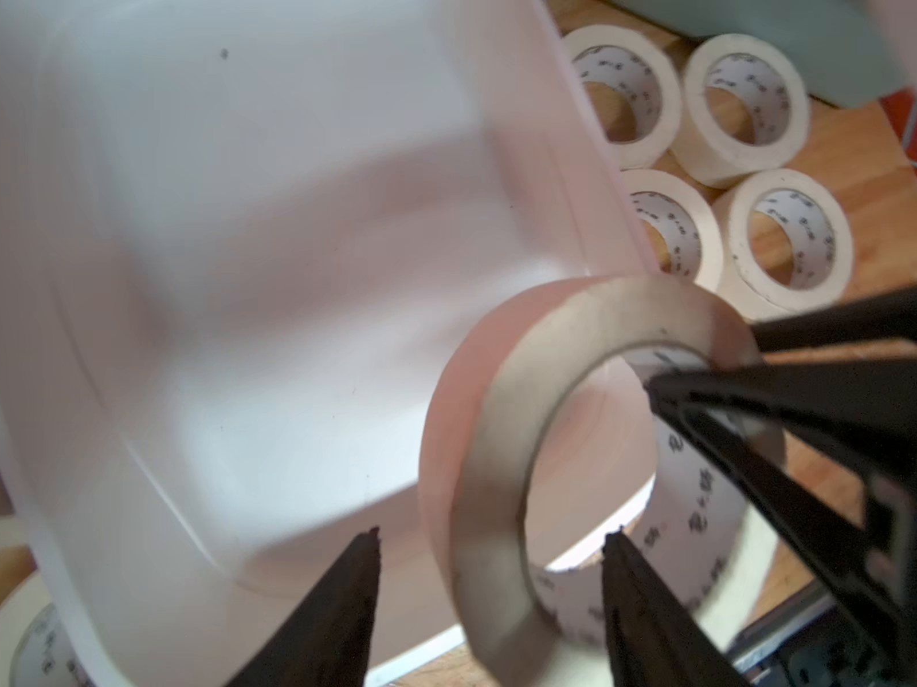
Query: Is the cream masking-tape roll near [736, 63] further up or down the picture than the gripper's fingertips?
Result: Up
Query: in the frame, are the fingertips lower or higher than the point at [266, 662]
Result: Higher
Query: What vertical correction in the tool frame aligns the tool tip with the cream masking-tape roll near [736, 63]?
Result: 13.2 centimeters up
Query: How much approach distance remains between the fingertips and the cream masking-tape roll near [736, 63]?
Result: 32.9 centimeters
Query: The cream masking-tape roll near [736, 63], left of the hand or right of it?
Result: Right
